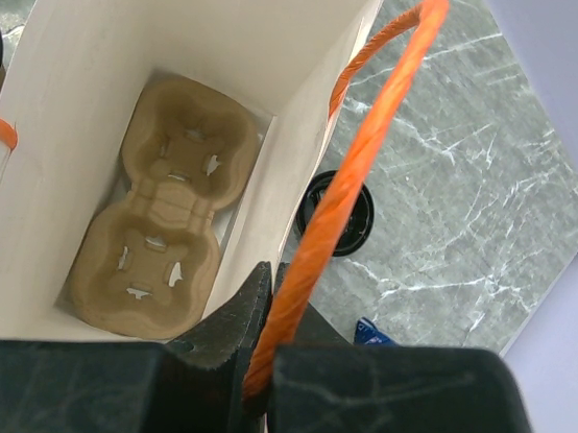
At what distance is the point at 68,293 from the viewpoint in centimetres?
28.4

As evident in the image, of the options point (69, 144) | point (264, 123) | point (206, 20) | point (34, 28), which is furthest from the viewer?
point (264, 123)

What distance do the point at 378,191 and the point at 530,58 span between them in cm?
32.5

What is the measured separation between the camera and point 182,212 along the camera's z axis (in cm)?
31.3

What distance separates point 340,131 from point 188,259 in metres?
0.24

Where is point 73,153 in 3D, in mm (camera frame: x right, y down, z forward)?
(-122, -35, 231)

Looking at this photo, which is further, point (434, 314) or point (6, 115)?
point (434, 314)

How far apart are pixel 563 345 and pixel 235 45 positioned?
56.7 cm

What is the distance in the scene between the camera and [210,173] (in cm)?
33.3

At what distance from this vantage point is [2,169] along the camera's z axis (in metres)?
0.17

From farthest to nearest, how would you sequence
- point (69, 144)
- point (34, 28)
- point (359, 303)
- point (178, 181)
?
point (359, 303) > point (178, 181) > point (69, 144) > point (34, 28)

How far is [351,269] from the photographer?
1.491ft

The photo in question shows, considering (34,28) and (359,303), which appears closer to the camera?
(34,28)

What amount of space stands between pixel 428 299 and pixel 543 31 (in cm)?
39.0

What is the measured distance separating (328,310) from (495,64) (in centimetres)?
41.6

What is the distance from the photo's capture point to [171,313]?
0.976 feet

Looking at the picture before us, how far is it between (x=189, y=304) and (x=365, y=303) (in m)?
0.23

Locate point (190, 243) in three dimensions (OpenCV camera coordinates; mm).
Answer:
(-75, 21, 314)

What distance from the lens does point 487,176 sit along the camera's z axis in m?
0.55

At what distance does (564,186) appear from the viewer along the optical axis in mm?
607

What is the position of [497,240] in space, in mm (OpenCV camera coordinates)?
(278, 32, 545)

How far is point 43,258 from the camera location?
0.23m

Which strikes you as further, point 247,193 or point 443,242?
point 443,242
